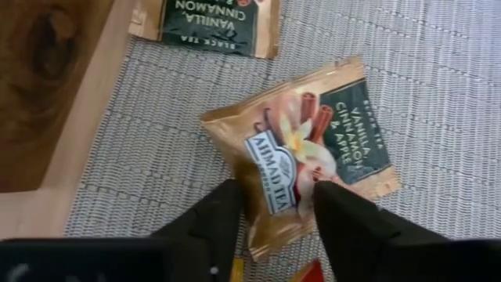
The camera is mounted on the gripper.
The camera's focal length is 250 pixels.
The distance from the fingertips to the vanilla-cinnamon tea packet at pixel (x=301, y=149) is 1.9 cm.
